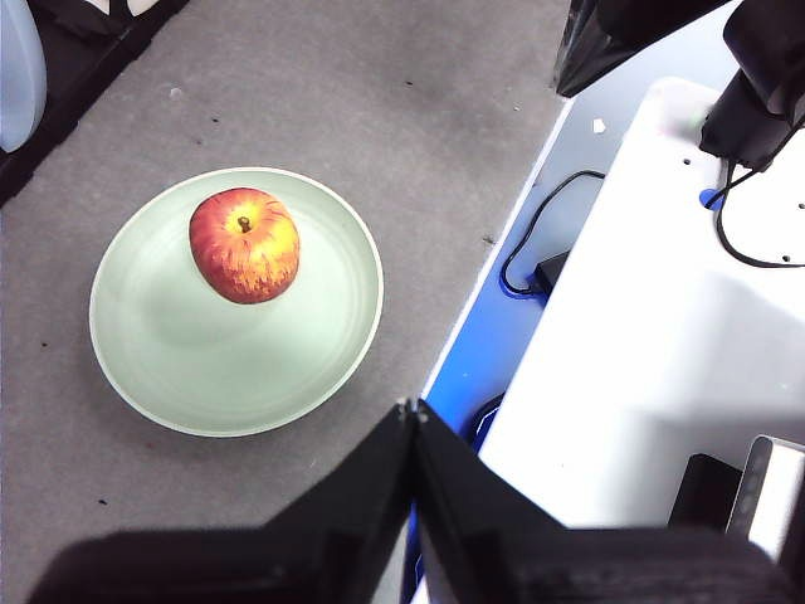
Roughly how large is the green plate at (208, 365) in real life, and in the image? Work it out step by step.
Actual size ≈ 20.1 cm
Opposite edges: (94, 349), (378, 254)
Size in pixels = √((378 − 94)² + (349 − 254)²) = 299 px
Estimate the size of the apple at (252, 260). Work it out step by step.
Actual size ≈ 7.0 cm
Opposite edges: (219, 192), (272, 299)
Size in pixels = √((272 − 219)² + (299 − 192)²) = 119 px
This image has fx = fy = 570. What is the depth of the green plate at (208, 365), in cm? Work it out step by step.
Distance = focal length × actual size / size in pixels = 570 × 20.1 / 299 = 38.3 cm
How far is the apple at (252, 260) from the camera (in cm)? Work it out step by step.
Distance = focal length × actual size / size in pixels = 570 × 7.0 / 119 = 33.5 cm
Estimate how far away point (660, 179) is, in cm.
44.6
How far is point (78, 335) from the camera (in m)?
0.41
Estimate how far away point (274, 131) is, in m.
0.47
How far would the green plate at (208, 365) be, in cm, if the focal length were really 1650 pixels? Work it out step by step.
Distance = focal length × actual size / size in pixels = 1650 × 20.1 / 299 = 110.9 cm
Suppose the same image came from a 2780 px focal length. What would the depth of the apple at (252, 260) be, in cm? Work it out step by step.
Distance = focal length × actual size / size in pixels = 2780 × 7.0 / 119 = 163.5 cm
